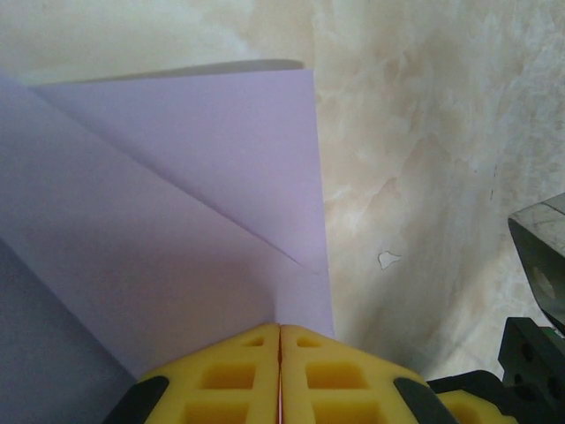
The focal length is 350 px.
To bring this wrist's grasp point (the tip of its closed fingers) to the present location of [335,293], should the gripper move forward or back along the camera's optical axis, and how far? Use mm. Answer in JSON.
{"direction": "forward", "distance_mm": 19}

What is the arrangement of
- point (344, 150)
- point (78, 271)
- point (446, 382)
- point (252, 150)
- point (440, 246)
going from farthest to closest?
point (440, 246)
point (446, 382)
point (344, 150)
point (252, 150)
point (78, 271)

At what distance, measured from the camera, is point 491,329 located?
0.791 ft

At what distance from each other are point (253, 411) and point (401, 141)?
0.105 metres

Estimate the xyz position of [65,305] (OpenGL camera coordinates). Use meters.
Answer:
(-0.037, -0.016, -0.060)

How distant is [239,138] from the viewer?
80 mm

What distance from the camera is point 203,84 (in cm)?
7.2

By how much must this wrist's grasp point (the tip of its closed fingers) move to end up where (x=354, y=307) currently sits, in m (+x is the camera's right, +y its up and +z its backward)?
(0.026, 0.002, -0.027)

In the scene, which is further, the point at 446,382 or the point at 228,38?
the point at 446,382

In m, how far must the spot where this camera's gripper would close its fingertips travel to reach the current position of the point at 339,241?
0.036

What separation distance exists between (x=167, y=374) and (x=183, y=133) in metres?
0.047

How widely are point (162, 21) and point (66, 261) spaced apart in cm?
4.7

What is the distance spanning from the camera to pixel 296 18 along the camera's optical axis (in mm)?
86

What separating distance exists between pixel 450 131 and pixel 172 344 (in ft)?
0.470

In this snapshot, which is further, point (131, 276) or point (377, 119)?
point (377, 119)

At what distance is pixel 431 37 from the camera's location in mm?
132

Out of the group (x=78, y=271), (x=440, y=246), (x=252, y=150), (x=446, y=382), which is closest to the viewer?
(x=78, y=271)

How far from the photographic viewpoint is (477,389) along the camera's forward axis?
0.393 feet

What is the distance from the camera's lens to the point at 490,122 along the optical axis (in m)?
0.186

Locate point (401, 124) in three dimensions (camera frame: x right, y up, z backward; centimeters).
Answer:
(4.5, 3.3, -12.6)

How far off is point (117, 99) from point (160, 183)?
0.055 ft

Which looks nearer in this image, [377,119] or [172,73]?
[172,73]

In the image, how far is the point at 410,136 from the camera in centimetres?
13.1

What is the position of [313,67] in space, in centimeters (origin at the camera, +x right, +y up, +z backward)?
(1.0, 3.9, -9.2)

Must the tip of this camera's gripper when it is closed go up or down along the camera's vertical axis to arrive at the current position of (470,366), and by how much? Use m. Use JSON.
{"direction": "down", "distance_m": 0.062}

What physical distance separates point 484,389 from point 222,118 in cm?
12.5

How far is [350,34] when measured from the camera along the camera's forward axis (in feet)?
0.328
